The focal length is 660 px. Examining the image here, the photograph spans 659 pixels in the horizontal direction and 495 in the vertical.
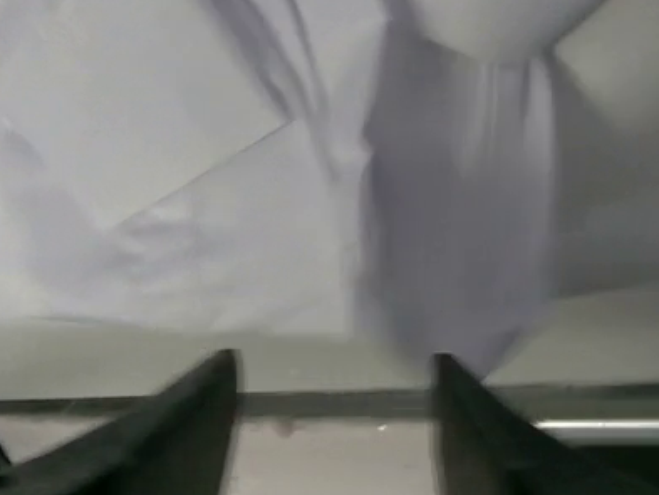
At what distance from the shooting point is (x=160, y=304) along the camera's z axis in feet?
0.868

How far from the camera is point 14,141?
0.254 metres

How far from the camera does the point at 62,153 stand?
24.3 cm

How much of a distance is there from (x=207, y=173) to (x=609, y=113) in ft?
0.402

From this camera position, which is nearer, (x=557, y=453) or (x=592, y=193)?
(x=557, y=453)

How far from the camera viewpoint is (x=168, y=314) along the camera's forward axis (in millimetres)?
268

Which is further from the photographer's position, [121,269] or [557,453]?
[121,269]

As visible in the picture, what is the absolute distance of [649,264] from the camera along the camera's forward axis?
160mm

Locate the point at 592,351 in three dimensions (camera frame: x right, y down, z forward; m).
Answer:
(0.075, 0.030, 0.183)

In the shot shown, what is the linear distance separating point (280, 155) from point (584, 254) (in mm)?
89

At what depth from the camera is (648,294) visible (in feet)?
0.541

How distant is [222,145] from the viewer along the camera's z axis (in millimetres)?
205

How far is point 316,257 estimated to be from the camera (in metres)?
0.213

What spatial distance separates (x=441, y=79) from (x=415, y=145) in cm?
2.0

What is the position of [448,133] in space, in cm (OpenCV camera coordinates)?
(3.0, -2.8, 16.6)

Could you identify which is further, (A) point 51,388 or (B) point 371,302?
(A) point 51,388

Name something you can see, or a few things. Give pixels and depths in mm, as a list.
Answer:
- shirt [461, 255]: 185 mm

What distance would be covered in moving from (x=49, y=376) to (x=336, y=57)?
0.911 feet
